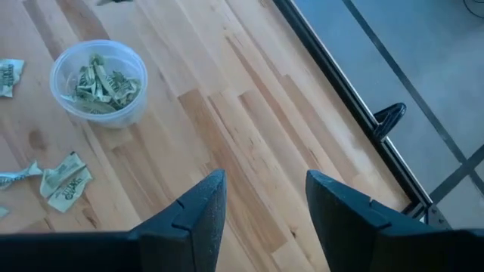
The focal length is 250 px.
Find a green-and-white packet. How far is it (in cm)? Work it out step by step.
Location: (66, 195)
Opposite edges: (65, 183), (78, 197)
Size in the image = √((78 - 65)² + (197 - 183)²) = 19 px
Physical size ≈ 2.5 cm
Distance = focal length · physical size / size in the image = 250 · 2.5 / 19 = 32.9 cm
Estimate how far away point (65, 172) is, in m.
0.33
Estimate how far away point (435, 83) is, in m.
1.82
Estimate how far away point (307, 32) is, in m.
0.49
